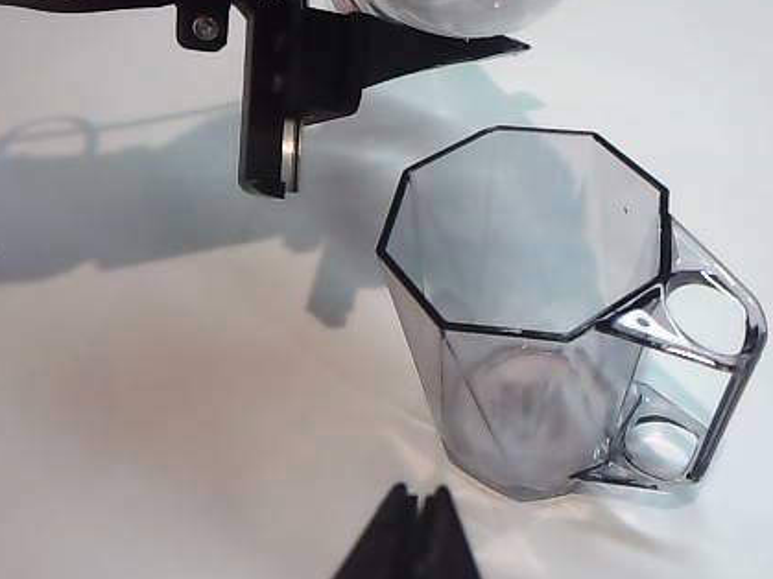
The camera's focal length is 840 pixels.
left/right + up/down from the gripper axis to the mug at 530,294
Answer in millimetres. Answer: Right 15 millimetres / down 101 millimetres.
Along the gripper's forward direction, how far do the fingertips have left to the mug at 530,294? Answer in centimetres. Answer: 17.0 centimetres.
